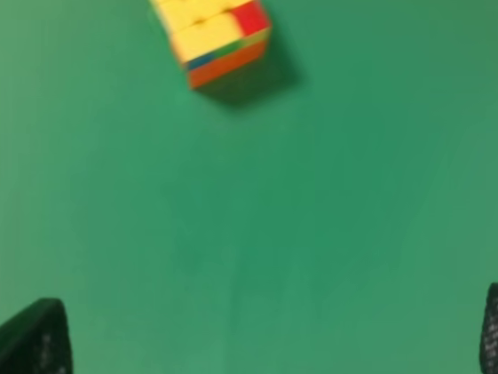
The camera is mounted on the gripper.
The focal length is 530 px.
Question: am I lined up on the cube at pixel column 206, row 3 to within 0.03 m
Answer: no

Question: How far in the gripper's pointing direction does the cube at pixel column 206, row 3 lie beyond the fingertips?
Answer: 0.232 m

